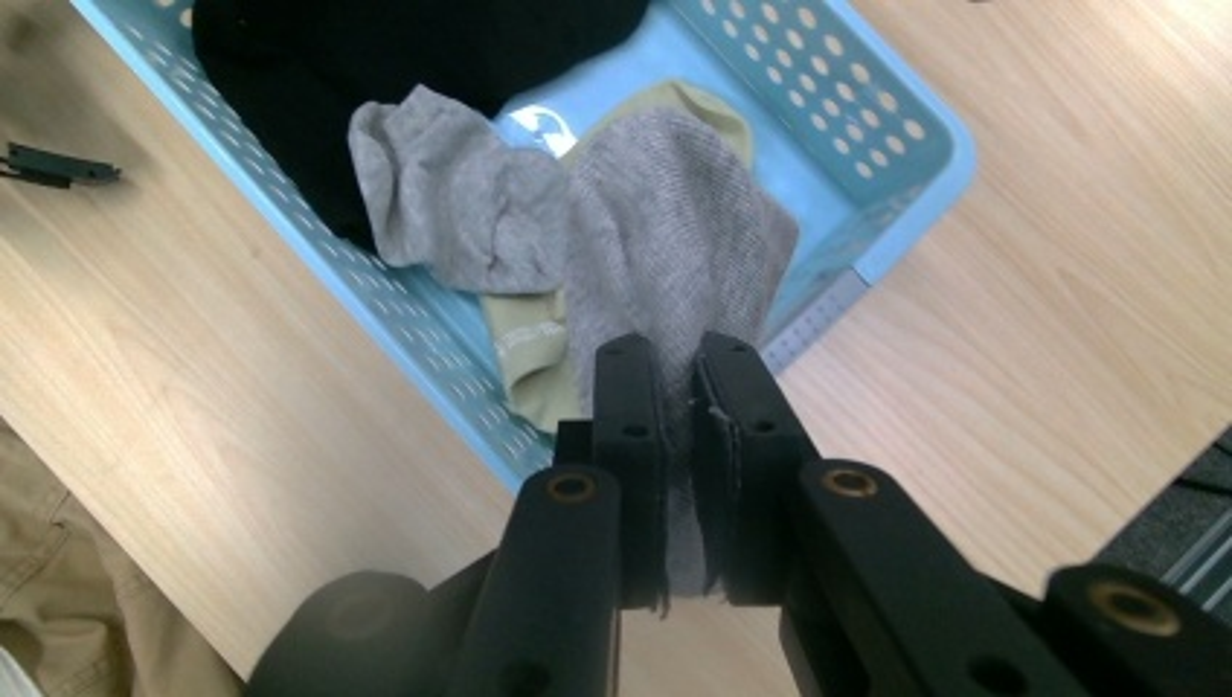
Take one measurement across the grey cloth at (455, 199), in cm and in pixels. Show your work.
Real size: about 8.2 cm
Edges: (450, 284), (462, 104)
Apparent size = sqrt((462 - 450)^2 + (284 - 104)^2) = 180 px
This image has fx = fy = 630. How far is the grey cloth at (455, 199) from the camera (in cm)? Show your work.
Distance from the camera = focal length * real size / apparent size = 630 * 8.2 / 180 = 28.7 cm
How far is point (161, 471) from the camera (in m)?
0.32
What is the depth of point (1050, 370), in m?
0.31
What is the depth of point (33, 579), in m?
0.38
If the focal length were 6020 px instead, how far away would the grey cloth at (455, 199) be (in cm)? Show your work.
Distance from the camera = focal length * real size / apparent size = 6020 * 8.2 / 180 = 274.2 cm
